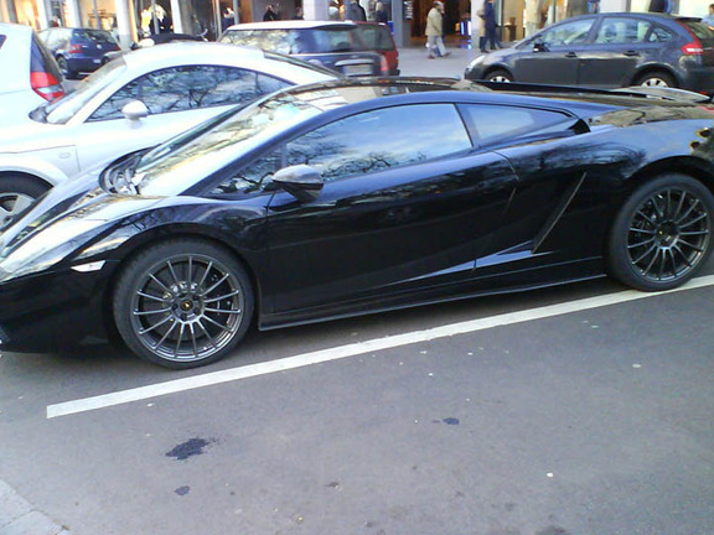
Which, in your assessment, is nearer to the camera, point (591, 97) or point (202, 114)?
point (591, 97)

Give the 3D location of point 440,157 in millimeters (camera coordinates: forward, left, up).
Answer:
(4265, -481, 631)

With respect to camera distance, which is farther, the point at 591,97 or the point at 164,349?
the point at 591,97

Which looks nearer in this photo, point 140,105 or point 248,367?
point 248,367

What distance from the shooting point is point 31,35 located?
7461 millimetres

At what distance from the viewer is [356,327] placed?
14.7 feet

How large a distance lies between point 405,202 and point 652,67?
916 centimetres

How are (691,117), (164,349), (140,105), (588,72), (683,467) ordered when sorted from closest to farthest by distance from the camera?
(683,467), (164,349), (691,117), (140,105), (588,72)

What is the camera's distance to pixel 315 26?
34.9ft

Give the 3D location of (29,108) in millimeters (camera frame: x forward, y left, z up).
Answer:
(7087, 3097, 1505)

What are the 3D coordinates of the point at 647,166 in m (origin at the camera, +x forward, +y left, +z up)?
(4.50, -1.77, 0.62)

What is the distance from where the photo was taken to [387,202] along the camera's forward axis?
4.12 metres

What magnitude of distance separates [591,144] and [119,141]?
3611 mm

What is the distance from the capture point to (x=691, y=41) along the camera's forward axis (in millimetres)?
11344

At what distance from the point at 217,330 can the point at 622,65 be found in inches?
393

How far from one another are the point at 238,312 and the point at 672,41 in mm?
10019

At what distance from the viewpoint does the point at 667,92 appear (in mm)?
5587

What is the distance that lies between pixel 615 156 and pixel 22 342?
3498mm

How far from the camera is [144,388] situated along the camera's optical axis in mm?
3888

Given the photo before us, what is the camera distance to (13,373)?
13.6ft

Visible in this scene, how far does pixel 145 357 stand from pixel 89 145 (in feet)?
8.34

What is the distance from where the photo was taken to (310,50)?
10.5m

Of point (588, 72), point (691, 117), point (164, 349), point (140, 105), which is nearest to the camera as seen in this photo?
point (164, 349)
